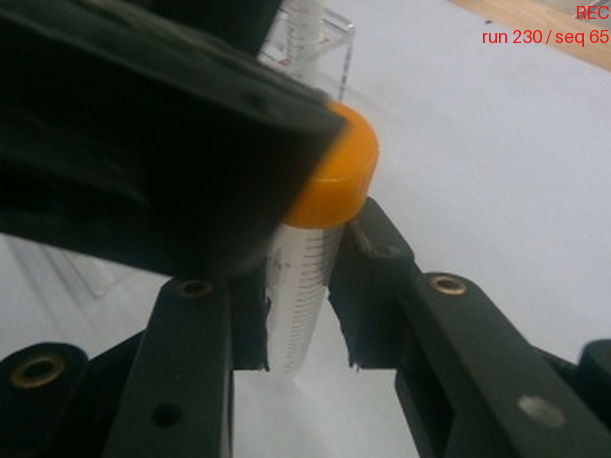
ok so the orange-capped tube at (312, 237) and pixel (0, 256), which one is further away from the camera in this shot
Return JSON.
{"result": "pixel (0, 256)"}
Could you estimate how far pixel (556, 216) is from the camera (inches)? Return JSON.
{"result_in": 9}
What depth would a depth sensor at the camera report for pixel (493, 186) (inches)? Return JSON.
{"result_in": 9}
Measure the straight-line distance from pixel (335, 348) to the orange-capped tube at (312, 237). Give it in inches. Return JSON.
{"result_in": 4}
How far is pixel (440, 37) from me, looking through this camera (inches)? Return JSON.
{"result_in": 13}
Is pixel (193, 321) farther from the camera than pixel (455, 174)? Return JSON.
{"result": false}
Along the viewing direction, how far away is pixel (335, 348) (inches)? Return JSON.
{"result_in": 7}
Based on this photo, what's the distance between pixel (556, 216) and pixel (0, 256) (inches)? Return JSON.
{"result_in": 11}
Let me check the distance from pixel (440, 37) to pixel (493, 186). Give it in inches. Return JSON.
{"result_in": 6}
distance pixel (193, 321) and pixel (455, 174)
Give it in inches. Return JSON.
{"result_in": 8}
